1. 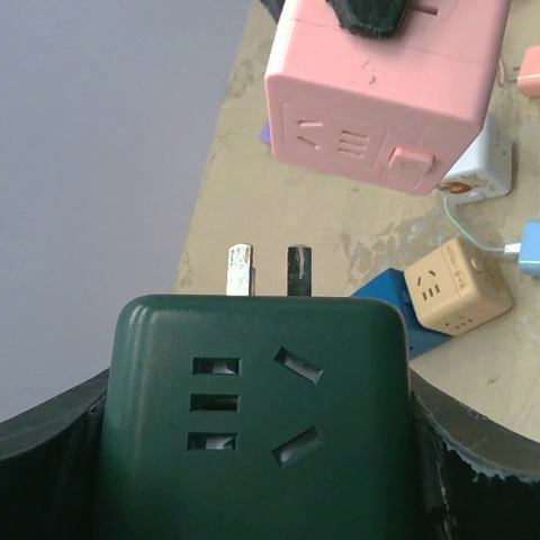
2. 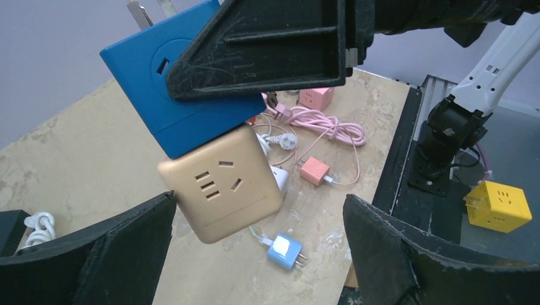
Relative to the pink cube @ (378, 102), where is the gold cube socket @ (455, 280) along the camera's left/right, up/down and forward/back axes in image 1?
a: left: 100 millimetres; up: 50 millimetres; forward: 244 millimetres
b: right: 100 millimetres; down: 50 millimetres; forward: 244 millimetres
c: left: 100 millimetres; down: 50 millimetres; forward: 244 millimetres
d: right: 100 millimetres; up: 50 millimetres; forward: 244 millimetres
b: right: 100 millimetres; down: 50 millimetres; forward: 244 millimetres
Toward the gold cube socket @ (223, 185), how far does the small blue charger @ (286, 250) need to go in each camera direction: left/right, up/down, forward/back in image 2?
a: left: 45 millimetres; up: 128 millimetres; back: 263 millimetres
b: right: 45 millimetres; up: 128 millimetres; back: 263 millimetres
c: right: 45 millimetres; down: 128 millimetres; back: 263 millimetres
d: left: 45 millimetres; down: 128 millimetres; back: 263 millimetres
a: left: 45 millimetres; up: 128 millimetres; back: 263 millimetres
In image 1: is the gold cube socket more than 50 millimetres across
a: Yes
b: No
a: Yes
